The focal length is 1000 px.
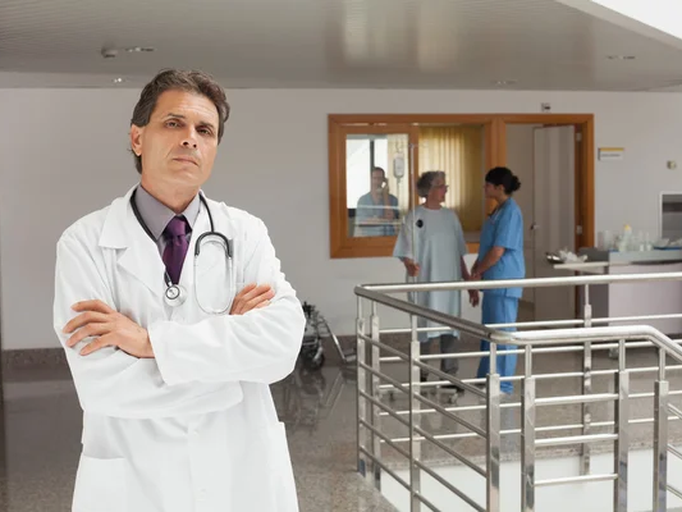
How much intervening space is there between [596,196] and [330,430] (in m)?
4.99

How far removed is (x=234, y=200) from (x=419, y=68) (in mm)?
2239

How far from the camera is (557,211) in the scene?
35.0 ft

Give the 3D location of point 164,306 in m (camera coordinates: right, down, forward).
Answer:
(-0.35, 0.10, 1.95)

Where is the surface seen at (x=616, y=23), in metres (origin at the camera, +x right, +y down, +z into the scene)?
(1.38, -1.17, 5.03)

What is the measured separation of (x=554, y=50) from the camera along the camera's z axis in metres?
6.64

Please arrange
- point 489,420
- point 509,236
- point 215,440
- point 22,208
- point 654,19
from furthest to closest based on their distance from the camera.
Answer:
point 22,208, point 509,236, point 654,19, point 489,420, point 215,440

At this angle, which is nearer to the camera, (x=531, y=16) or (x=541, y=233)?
(x=531, y=16)

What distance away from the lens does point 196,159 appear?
74.0 inches

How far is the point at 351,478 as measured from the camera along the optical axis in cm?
476

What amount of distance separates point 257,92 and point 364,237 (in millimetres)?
1612

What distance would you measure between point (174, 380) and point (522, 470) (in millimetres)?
1797

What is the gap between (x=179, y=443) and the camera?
75.1 inches

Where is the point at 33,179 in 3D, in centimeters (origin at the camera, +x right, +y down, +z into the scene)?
(-260, -64, 841)

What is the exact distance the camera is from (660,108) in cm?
996

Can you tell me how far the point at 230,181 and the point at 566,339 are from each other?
5.85 metres

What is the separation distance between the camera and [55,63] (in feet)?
22.4

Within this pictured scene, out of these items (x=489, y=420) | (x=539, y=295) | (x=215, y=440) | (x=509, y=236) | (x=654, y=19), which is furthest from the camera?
(x=539, y=295)

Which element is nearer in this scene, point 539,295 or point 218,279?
point 218,279

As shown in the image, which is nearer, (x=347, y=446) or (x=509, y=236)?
(x=347, y=446)

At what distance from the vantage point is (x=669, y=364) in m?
7.97

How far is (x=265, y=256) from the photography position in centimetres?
208

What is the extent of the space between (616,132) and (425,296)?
12.4 ft
